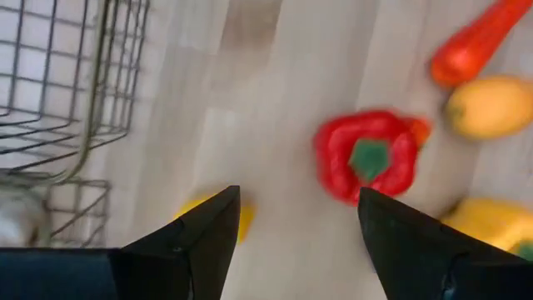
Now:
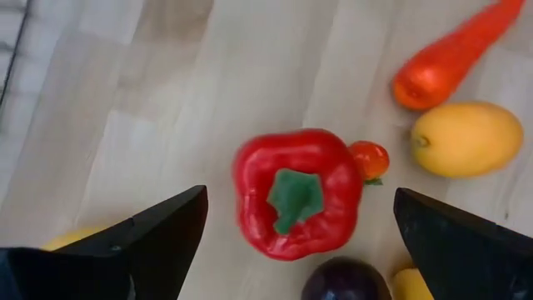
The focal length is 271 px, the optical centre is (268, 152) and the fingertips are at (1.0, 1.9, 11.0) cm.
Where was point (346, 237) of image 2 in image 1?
[408, 185]
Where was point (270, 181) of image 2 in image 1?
[349, 150]
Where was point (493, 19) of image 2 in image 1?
[515, 4]
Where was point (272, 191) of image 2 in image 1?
[352, 156]
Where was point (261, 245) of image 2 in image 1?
[345, 196]
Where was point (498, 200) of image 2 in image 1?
[522, 158]
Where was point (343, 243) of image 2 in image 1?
[406, 190]
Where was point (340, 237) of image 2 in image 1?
[403, 185]
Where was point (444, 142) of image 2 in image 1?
[476, 111]
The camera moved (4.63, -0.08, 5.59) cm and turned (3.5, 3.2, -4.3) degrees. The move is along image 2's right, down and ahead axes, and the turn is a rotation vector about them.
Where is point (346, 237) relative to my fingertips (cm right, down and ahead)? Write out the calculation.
In image 1: (408, 185)
Lens distortion: small
Corrected for the turn = (408, 185) rotated by (-3.5, -3.2, 4.3) degrees = (387, 211)
Shift in x = 387 - 346 = 41 px
Pixels from centre = 387 - 268 = 119 px
Depth = (focal length * move right - pixels from centre * move ahead) / shift = (271 * 4.63 - 119 * 5.59) / 41 = (1254.73 - 665.21) / 41 = 589.52 / 41 = 14.4 cm
Right of the camera = (x - centre x) * depth / focal length = (346 - 268) * 14.4 / 271 = 4.1 cm
Down from the camera = (y - centre y) * depth / focal length = (237 - 152) * 14.4 / 271 = 4.5 cm
Offset = (right, down, depth) - fingertips = (4.1, 4.5, 14.4) - (1.0, 1.9, 11.0) = (3.1, 2.6, 3.4) cm
Between the fingers? no
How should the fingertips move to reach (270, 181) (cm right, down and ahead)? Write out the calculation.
In image 1: (349, 150)
Lens distortion: small
Corrected for the turn = (349, 150) rotated by (-3.5, -3.2, 4.3) degrees = (332, 172)
Shift in x = 332 - 270 = 62 px
Pixels from centre = 332 - 268 = 64 px
Depth = (focal length * move right - pixels from centre * move ahead) / shift = (271 * 4.63 - 64 * 5.59) / 62 = (1254.73 - 357.76) / 62 = 896.97 / 62 = 14.5 cm
Right of the camera = (x - centre x) * depth / focal length = (270 - 268) * 14.5 / 271 = 0.1 cm
Down from the camera = (y - centre y) * depth / focal length = (181 - 152) * 14.5 / 271 = 1.6 cm
Offset = (right, down, depth) - fingertips = (0.1, 1.6, 14.5) - (1.0, 1.9, 11.0) = (-0.9, -0.3, 3.5) cm
Between the fingers? no
